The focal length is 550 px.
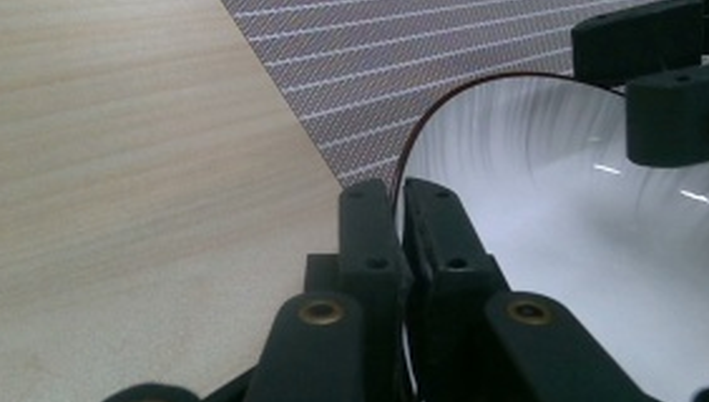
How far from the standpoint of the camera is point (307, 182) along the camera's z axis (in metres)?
0.177

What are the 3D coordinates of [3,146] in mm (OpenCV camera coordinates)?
(-95, -15, 145)

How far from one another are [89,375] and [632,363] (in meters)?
0.164

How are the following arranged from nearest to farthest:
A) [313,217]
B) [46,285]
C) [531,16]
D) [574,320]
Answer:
1. [574,320]
2. [46,285]
3. [313,217]
4. [531,16]

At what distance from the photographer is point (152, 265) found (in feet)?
0.473

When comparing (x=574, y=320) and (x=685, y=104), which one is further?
(x=685, y=104)

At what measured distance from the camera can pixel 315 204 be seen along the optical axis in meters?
0.173

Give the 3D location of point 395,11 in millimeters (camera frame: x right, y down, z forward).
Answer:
(18, -85, 242)

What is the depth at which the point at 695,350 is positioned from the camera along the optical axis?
0.189 meters

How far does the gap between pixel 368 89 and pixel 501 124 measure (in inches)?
2.17

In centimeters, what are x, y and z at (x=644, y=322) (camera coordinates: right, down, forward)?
(10.0, 4.2, 19.1)

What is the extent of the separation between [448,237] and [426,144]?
0.080m

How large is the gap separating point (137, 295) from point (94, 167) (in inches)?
1.58

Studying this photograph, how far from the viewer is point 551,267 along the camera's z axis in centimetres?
19.0

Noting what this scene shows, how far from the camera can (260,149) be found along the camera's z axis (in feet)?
0.578

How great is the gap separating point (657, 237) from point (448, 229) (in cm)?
14.6

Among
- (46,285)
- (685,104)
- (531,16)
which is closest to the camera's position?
(685,104)

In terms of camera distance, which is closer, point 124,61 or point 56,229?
point 56,229

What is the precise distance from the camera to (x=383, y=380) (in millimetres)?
80

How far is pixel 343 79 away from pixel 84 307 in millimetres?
121

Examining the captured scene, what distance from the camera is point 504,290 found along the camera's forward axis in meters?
0.080

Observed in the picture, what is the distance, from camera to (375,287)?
7.9 cm

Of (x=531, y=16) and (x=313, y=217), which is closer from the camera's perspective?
(x=313, y=217)
